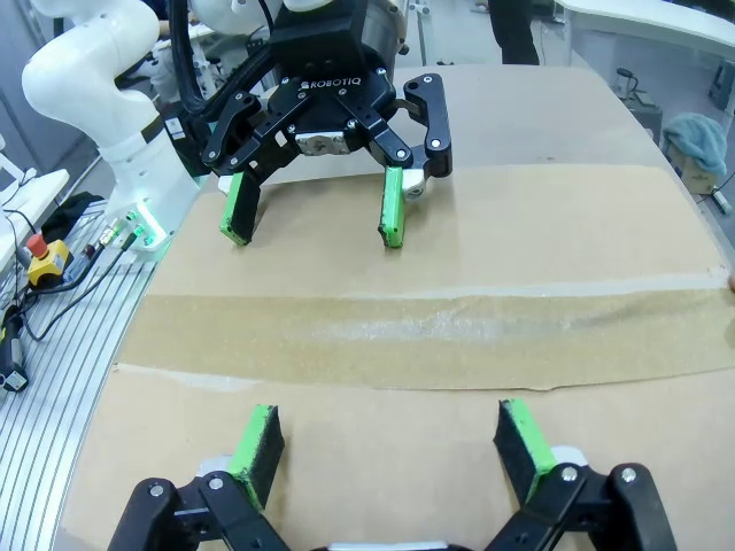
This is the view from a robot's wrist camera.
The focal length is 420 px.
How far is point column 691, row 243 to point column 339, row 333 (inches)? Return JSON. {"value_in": 7.5}
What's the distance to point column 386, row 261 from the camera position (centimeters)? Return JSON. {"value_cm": 22.0}
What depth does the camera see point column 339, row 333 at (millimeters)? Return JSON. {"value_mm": 187}
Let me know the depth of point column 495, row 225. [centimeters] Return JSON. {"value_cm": 22.0}
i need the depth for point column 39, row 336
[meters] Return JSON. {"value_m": 0.557}
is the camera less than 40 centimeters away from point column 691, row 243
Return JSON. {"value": true}
